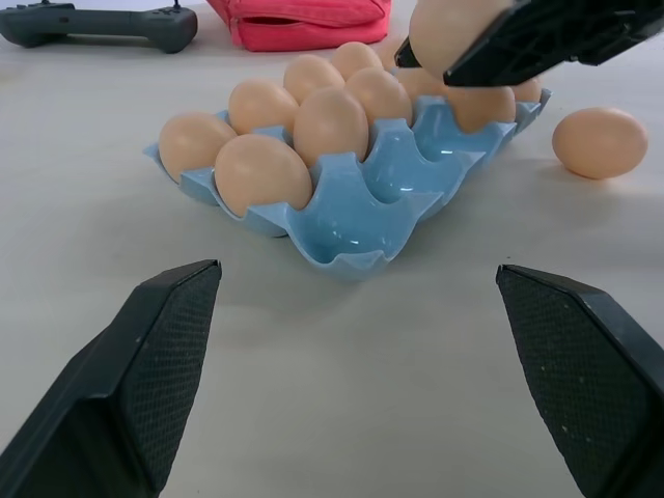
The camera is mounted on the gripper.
[request] Does the camera see the surface at 367,285 from a shorter distance than the surface at 156,311?
[reply] no
[request] between the surface at 352,35 and the surface at 349,196 which is further from camera
[reply] the surface at 352,35
[request] I'd like the distance from the camera to the surface at 303,211.
[reply] 174 millimeters
[request] Checking: how far is the surface at 505,126 from my camera right now?
[reply] 217 millimeters
[request] What depth would a depth sensor at the camera report for the surface at 516,126?
[reply] 221 millimeters
